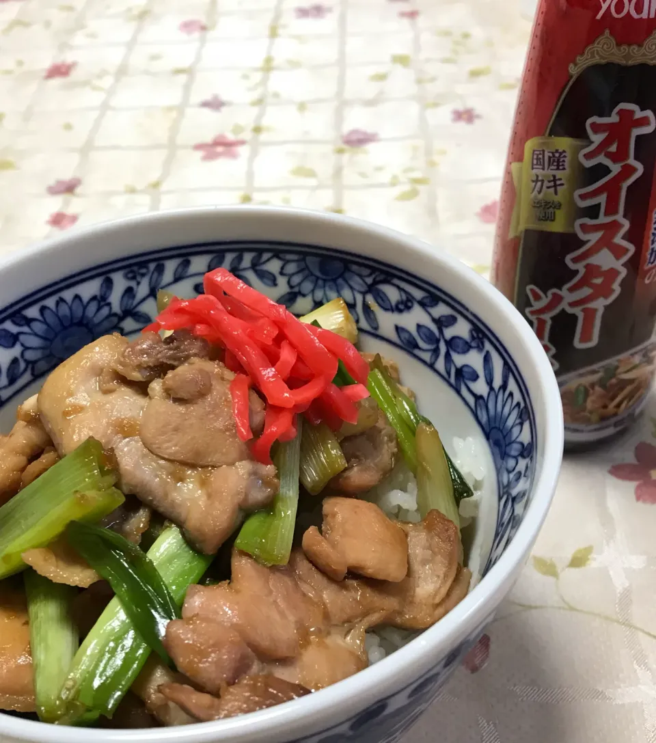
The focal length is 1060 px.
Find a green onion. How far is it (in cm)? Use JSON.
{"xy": [121, 638], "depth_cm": 23.0}
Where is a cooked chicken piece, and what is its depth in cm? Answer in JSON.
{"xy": [307, 616], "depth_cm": 23.4}
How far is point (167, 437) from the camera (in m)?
0.246
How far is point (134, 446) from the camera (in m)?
0.247
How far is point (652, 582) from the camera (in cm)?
30.9
